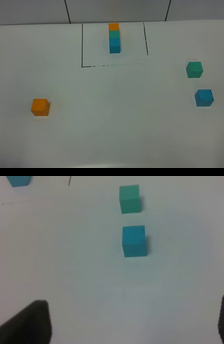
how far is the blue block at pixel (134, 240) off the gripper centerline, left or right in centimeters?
2.1 centimeters right.
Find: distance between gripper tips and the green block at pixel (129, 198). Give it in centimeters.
About 34.2 centimeters.
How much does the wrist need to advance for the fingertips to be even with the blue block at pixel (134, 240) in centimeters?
About 25.4 centimeters.
